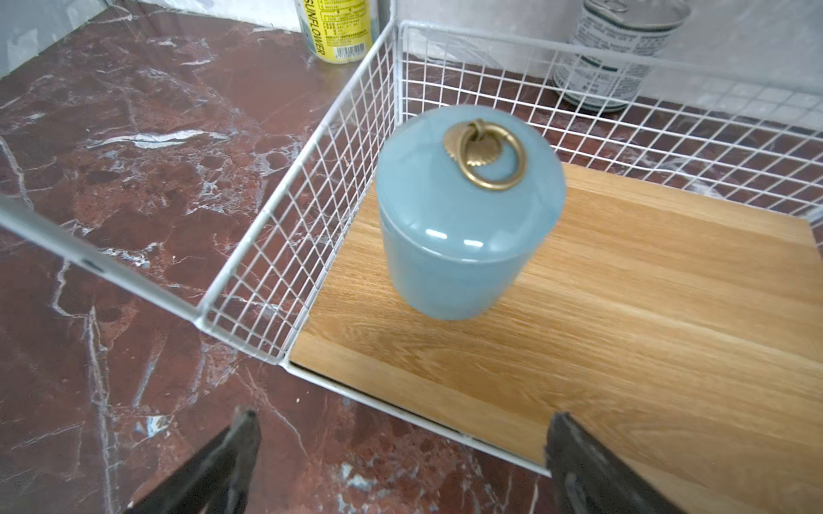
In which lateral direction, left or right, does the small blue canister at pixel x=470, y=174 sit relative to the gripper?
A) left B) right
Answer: B) right
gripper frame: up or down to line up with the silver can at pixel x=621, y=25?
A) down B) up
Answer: B) up
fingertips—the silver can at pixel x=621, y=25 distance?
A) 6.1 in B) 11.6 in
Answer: B) 11.6 in
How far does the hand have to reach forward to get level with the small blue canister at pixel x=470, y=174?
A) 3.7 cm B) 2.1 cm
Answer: A) 3.7 cm
